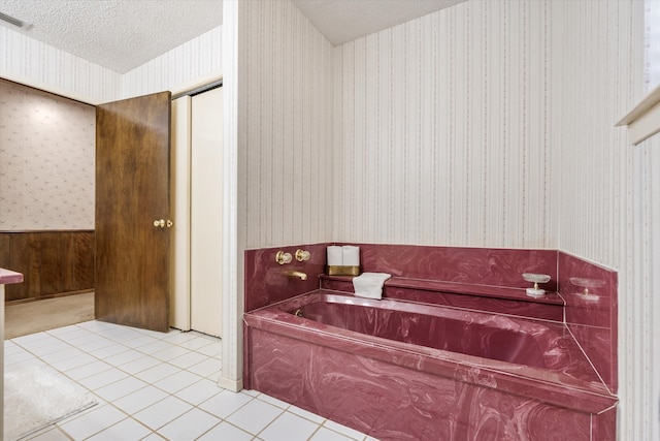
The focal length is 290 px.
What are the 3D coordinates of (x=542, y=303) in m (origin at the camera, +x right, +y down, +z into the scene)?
(1.16, 0.45, 1.60)

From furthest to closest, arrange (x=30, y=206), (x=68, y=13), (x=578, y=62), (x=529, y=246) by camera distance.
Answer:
(x=30, y=206)
(x=68, y=13)
(x=529, y=246)
(x=578, y=62)

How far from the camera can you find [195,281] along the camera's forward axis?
250cm

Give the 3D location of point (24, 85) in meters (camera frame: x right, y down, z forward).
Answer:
(-2.74, -1.21, 2.63)

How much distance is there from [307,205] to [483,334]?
54.4 inches

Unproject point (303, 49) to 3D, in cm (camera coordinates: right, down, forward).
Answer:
(-19, -127, 217)

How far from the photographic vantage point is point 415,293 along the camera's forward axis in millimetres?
1935

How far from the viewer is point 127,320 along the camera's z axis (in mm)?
2604

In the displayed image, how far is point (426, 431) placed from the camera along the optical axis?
114 centimetres

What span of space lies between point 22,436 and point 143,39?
286 centimetres

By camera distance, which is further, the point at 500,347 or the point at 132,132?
the point at 132,132

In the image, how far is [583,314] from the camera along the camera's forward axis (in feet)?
3.95

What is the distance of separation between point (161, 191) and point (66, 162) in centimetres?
259

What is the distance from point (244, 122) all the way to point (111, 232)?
1.95 m

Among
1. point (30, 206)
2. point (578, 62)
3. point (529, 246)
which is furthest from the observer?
point (30, 206)

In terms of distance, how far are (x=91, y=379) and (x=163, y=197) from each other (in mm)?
1328

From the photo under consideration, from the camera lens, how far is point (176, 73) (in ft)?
8.97

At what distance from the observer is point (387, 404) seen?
3.99ft

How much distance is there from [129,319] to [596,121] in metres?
3.39

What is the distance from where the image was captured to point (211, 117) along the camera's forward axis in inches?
95.7

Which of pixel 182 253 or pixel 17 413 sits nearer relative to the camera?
pixel 17 413

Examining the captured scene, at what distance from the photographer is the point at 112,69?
3.14m

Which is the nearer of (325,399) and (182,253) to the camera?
(325,399)
